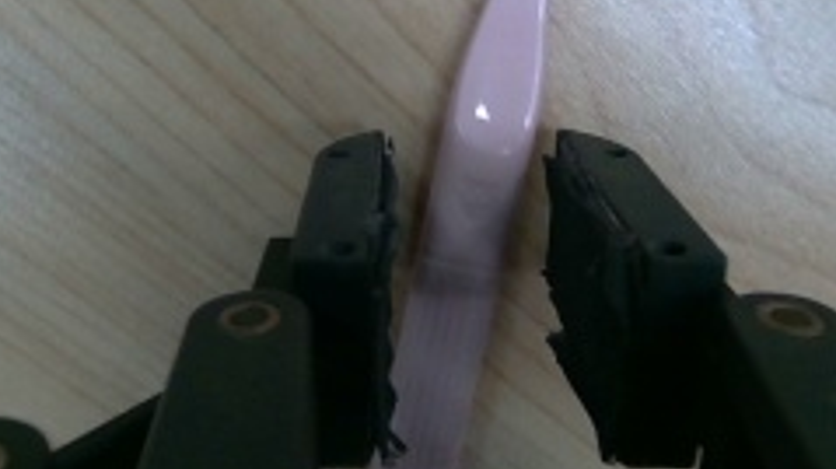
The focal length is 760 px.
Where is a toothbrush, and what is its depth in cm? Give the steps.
Position in the image: (491, 124)
Opposite edges: (443, 143), (525, 161)
Size in the image = √((525 − 443)² + (161 − 143)²) = 84 px
Real size ≈ 1.2 cm
Depth = focal length × real size / size in the image = 760 × 1.2 / 84 = 10.9 cm
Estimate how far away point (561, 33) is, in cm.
11.0
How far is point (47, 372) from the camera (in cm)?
12.2
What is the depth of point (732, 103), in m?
0.111
